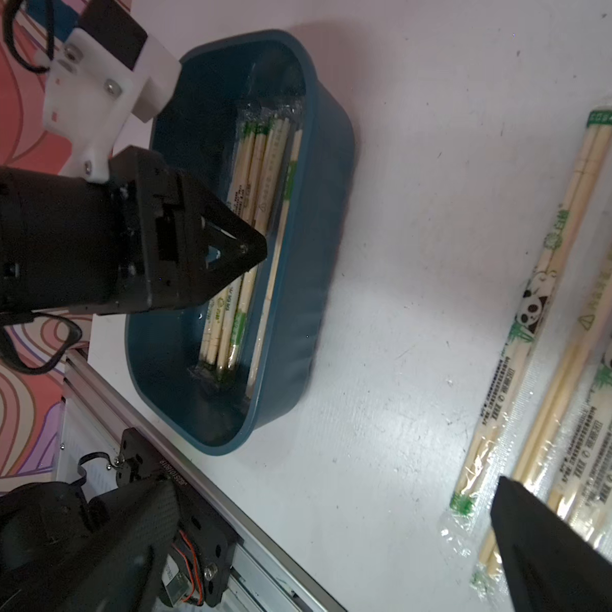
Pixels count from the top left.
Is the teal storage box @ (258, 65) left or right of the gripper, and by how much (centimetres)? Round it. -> 6 to the left
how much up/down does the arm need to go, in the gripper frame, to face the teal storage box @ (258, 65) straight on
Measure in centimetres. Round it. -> 12 up
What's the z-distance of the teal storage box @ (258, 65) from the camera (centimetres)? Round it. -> 23
